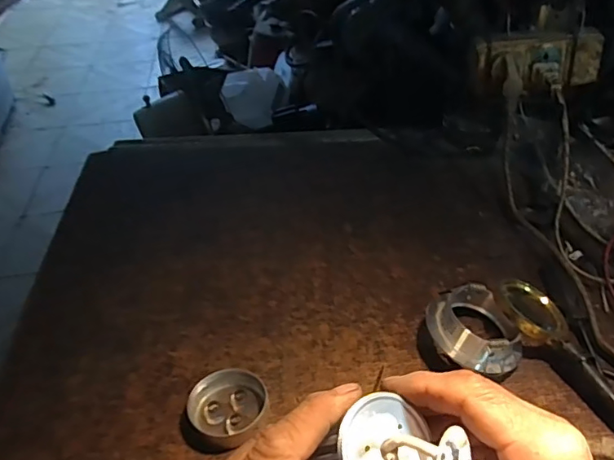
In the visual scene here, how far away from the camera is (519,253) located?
1.636 ft

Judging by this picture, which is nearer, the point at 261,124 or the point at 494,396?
the point at 494,396

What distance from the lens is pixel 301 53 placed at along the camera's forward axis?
6.701 feet

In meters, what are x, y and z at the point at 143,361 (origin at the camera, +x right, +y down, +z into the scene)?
(-0.124, 0.104, 0.434)

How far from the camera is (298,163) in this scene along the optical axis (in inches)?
25.11

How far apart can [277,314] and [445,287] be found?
0.495 ft

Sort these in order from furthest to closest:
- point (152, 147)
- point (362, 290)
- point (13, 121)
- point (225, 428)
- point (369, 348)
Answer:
point (13, 121) → point (152, 147) → point (362, 290) → point (369, 348) → point (225, 428)

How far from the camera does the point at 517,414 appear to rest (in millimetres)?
212

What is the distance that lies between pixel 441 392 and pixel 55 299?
369 millimetres

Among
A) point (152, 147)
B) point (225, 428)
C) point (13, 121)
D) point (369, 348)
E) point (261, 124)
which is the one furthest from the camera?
point (13, 121)

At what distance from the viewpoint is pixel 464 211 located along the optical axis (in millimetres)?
556

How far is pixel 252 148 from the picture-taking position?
0.678 meters

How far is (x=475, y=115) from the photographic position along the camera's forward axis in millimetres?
642

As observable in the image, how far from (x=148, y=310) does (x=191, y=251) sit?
7.6cm

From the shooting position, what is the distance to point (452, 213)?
21.79 inches

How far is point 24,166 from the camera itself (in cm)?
209.3

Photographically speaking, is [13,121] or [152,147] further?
[13,121]

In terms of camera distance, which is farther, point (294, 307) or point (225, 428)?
point (294, 307)

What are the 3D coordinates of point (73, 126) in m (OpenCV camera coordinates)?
(-0.898, -0.397, 2.341)

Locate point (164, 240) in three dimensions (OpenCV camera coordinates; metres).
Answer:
(-0.131, 0.012, 0.539)

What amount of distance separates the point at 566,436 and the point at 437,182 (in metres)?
0.416

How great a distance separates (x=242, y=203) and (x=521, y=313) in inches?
12.11

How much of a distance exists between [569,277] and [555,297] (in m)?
0.022
